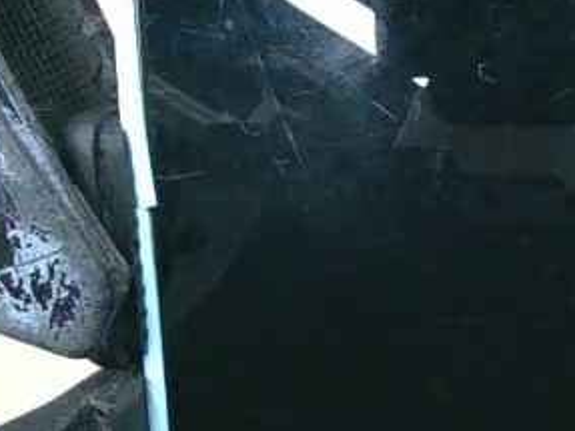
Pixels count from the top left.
Estimate depth: point (501, 197).
A) 58.6 cm
B) 10.8 cm
C) 18.9 cm
D) 33.3 cm
Answer: B) 10.8 cm
Estimate the camera's range to point (453, 315).
A) 6.7 cm
B) 11.1 cm
C) 4.0 cm
Answer: B) 11.1 cm
Tell me the distance between the camera and point (551, 293).
A) 10.8 cm
B) 3.4 cm
C) 6.1 cm
Answer: A) 10.8 cm
